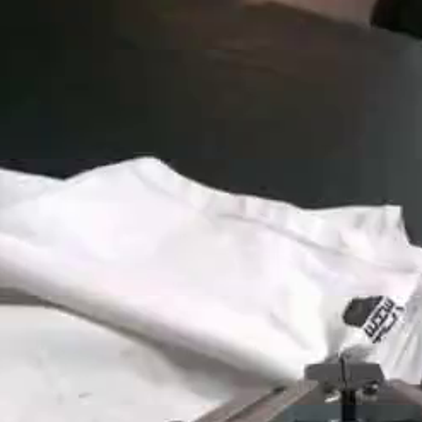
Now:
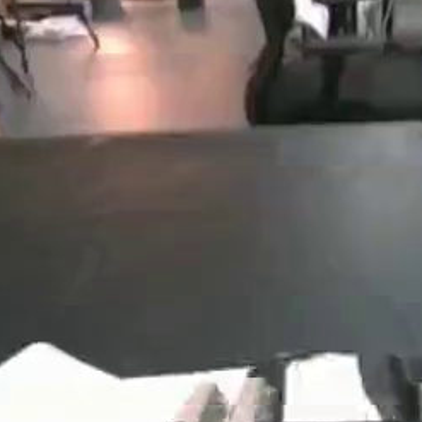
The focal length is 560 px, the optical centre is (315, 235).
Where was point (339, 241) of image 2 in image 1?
out of view
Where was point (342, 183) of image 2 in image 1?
out of view
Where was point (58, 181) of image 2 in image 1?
[214, 26]
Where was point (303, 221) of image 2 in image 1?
[412, 122]
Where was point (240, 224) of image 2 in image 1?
[358, 108]
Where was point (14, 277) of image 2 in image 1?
[170, 91]
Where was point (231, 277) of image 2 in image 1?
[341, 146]
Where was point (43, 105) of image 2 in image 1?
out of view
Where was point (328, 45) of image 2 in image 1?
out of view
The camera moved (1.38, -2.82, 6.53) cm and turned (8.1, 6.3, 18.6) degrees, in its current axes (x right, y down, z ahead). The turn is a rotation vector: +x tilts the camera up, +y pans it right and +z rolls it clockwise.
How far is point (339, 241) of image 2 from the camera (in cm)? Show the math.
In image 1: out of view, so can't triangulate
Depth by eye ~ 36.3 cm
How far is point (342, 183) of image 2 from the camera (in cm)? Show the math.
In image 1: out of view, so can't triangulate
Depth by eye ~ 42.9 cm
